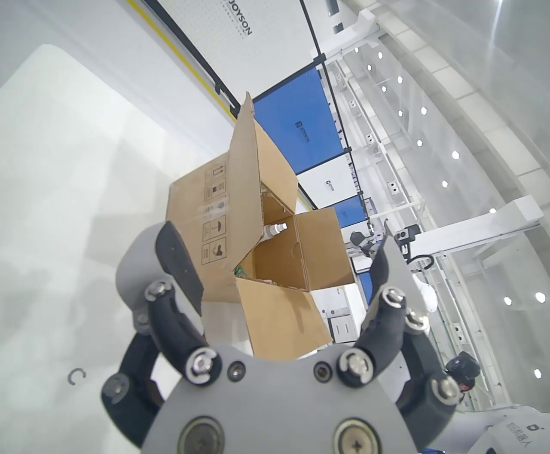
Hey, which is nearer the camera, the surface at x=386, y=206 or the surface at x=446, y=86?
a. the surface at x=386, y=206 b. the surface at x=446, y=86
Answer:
b.
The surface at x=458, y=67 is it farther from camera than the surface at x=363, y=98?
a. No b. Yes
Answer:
a.
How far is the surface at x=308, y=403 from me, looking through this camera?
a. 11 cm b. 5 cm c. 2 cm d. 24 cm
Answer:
b.
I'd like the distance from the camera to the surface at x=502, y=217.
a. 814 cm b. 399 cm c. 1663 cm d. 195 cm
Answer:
b.
